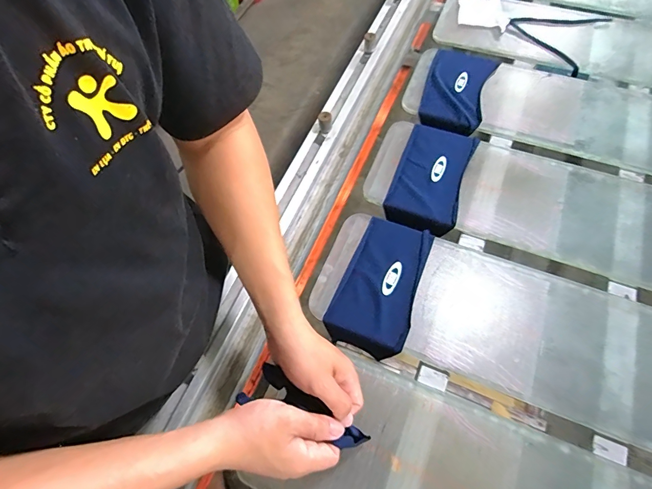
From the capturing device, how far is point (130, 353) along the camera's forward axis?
29.4 centimetres

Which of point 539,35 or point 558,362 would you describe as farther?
point 539,35

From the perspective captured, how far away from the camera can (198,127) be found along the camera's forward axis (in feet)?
1.12

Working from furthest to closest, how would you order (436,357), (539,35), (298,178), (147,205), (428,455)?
(539,35) > (298,178) > (436,357) > (428,455) > (147,205)

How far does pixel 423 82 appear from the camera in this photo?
2.596 feet

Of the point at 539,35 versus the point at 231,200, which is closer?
the point at 231,200

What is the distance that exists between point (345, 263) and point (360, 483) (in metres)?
0.30

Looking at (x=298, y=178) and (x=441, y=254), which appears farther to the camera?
(x=298, y=178)

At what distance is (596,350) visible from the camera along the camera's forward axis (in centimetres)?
52.7

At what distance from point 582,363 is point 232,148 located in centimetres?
53.8

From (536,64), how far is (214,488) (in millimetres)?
1370

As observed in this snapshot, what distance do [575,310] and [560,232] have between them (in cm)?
12.8

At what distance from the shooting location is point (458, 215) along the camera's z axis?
0.64m

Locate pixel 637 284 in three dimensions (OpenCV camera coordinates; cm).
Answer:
(48.0, 6.1, 57.5)

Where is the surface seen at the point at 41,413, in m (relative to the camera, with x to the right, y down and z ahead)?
(-0.205, 0.121, 0.269)

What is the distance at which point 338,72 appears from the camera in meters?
2.04

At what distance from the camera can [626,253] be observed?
59.2 centimetres

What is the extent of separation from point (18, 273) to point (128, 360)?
122 millimetres

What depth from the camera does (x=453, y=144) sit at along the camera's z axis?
2.292 feet

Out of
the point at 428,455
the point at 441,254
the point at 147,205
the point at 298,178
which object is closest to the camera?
the point at 147,205

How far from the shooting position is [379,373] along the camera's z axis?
52.6cm

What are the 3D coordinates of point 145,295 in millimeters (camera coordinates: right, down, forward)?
(-140, 40, 289)

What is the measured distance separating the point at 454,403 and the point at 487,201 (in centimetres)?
33.8
